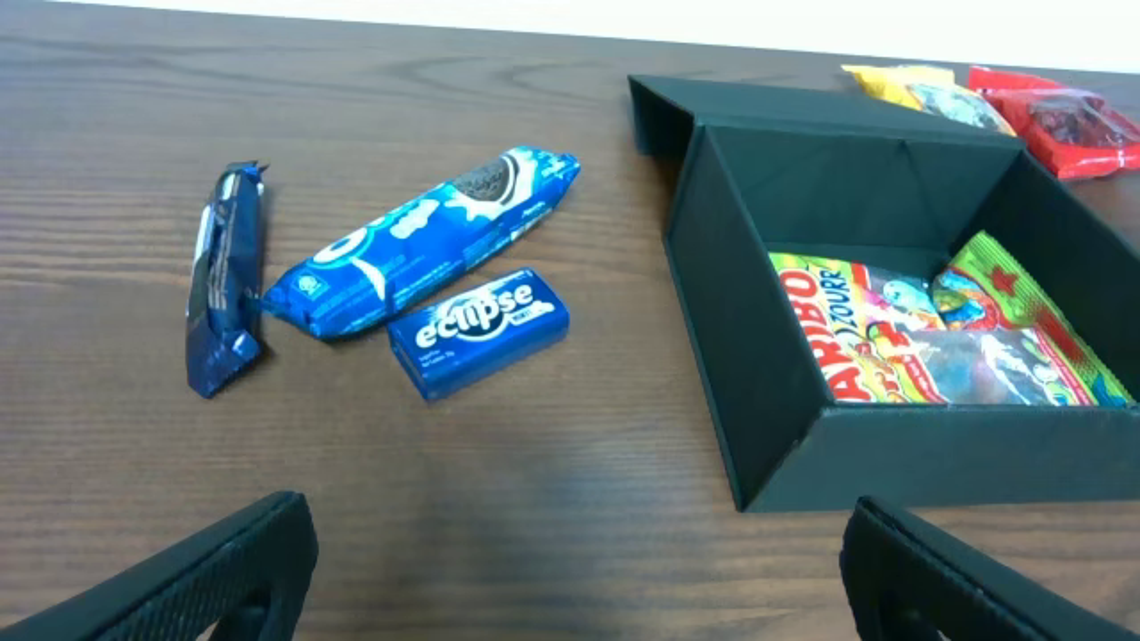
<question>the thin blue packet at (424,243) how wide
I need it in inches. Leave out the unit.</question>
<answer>1.7</answer>
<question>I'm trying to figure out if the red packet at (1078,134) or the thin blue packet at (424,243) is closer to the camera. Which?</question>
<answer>thin blue packet</answer>
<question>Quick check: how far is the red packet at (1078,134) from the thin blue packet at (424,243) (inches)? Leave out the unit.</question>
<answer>21.7</answer>
